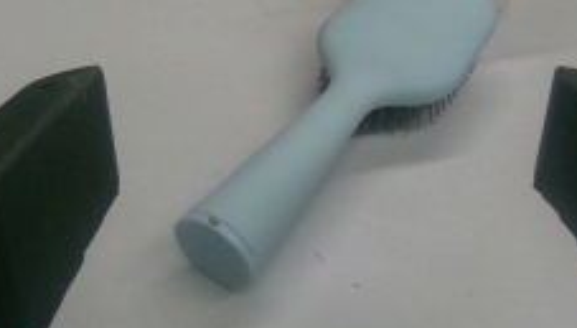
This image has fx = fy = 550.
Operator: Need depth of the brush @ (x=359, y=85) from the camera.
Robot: 0.231m
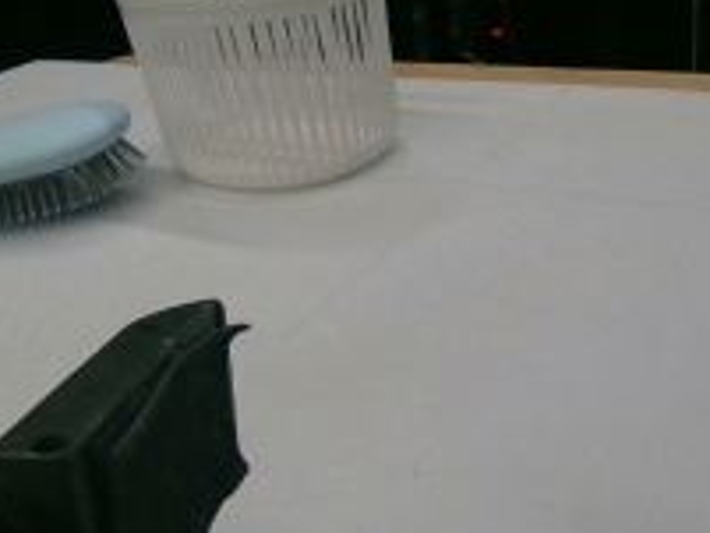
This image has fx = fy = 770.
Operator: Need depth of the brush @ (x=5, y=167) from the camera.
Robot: 0.373m
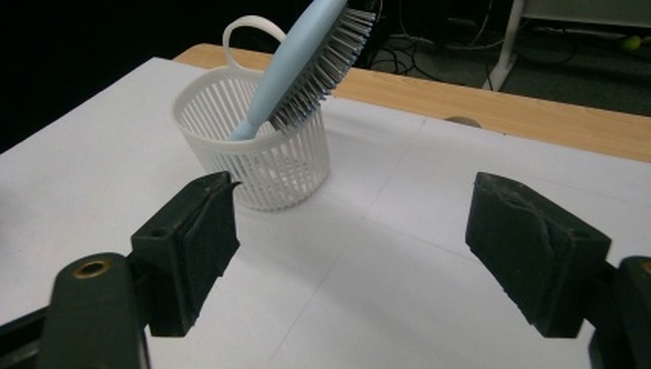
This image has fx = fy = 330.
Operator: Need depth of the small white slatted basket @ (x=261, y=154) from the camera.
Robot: 0.252m
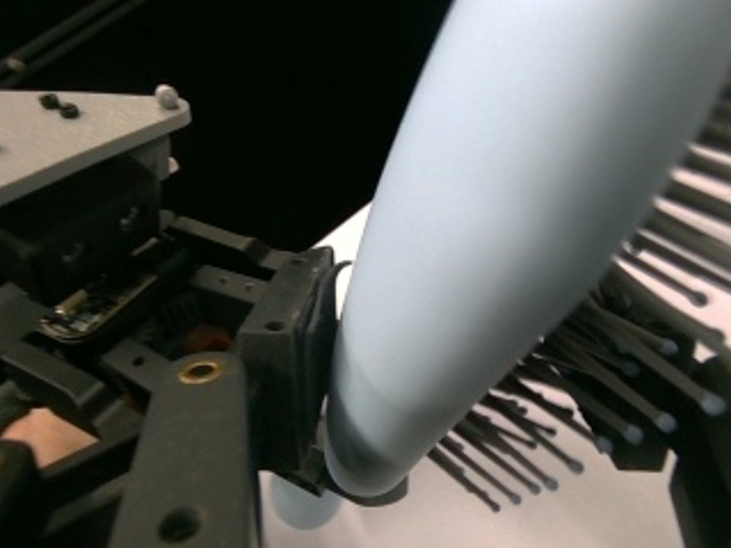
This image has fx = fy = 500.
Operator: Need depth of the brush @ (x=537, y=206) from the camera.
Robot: 0.054m
